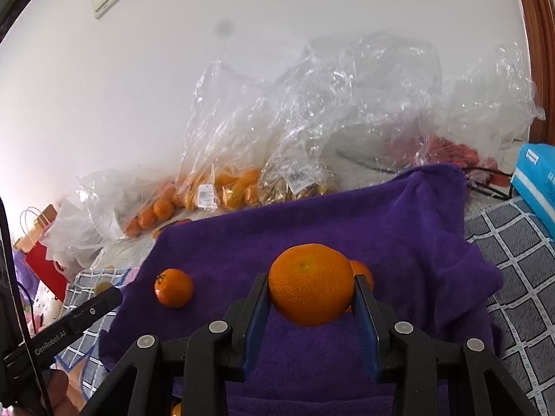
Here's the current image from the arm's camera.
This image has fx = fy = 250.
Which side of the image centre is crowded by the small tangerine located at (174, 287), left or right?

left

If someone who confuses left with right were asked to point at the object on the right here, which would they point at, the large orange located at (311, 283) or the small tangerine located at (174, 287)?

the small tangerine

If a portrait-mode effect kept the foreground crisp and blurred the background, which of the large orange located at (311, 283) or the small tangerine located at (174, 287) would end up sharper?

the large orange

